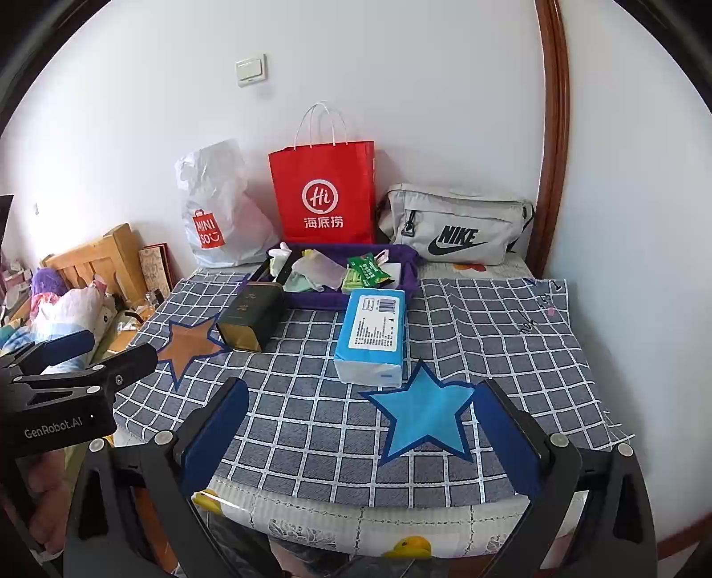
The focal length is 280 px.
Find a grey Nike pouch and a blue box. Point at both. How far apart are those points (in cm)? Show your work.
Grey Nike pouch: pixel (448, 225), depth ≈ 58.3 cm
Blue box: pixel (369, 346), depth ≈ 36.2 cm
Gap in the image plane ≈ 29.7 cm
Depth gap = 58.3 - 36.2 = 22.1 cm
Straight-line distance = √(gap in the image plane² + depth gap²) = √(29.7² + 22.1²) = 37.0 cm
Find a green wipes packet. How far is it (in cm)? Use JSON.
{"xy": [372, 274], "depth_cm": 54.1}
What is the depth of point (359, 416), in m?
0.34
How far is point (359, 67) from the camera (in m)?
0.49
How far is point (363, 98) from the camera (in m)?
0.55
